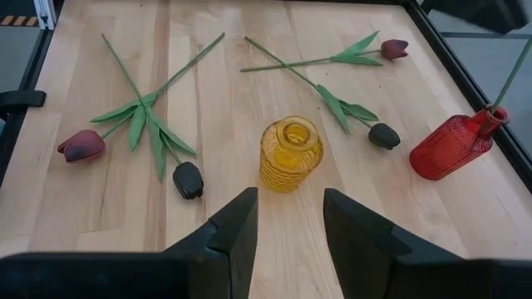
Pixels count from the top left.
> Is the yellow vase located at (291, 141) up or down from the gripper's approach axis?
down
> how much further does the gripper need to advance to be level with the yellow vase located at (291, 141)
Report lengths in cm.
17.4
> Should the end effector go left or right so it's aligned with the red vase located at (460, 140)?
right
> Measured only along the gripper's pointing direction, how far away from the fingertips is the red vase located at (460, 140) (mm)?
227
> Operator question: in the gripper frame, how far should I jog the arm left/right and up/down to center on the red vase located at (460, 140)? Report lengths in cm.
right 23.5, then down 5.1
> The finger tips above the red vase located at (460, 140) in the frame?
no
